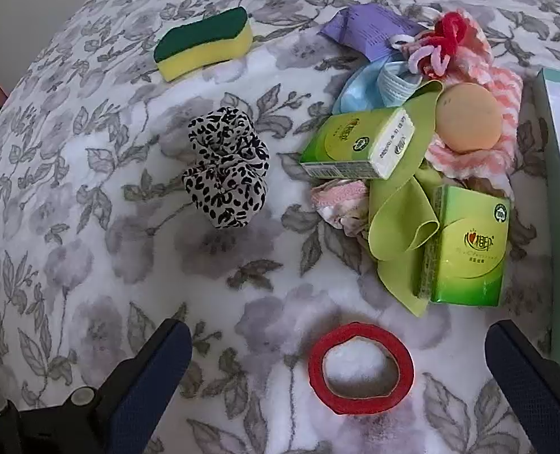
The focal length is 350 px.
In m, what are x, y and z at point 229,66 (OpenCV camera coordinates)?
(-0.052, -0.149, 0.298)

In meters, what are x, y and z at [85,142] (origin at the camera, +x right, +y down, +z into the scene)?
(-0.214, -0.088, 0.326)

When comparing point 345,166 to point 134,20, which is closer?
point 345,166

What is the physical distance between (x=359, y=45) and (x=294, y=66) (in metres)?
0.070

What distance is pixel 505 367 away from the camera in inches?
3.04

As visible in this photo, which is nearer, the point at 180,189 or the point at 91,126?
the point at 180,189

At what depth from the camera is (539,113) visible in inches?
8.16

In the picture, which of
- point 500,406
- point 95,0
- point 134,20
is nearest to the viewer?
point 500,406

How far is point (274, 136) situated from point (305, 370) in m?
0.172

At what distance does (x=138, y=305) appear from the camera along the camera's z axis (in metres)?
0.236

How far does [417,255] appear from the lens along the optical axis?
0.587 feet

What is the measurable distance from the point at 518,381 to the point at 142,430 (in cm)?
9.9

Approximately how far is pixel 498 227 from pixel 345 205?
90 millimetres

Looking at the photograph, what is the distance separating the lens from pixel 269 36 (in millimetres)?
321

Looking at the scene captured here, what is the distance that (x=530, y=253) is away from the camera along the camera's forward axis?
0.182 meters

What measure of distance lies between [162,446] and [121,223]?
0.174 metres

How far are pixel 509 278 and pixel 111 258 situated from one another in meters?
0.290

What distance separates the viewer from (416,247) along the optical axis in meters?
0.172

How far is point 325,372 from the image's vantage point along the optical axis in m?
0.189

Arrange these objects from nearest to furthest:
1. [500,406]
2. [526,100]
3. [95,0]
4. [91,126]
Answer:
[500,406] < [526,100] < [91,126] < [95,0]

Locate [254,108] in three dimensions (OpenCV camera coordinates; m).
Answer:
(-0.023, -0.099, 0.282)

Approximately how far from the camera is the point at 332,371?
0.189 meters

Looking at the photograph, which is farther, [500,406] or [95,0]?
[95,0]
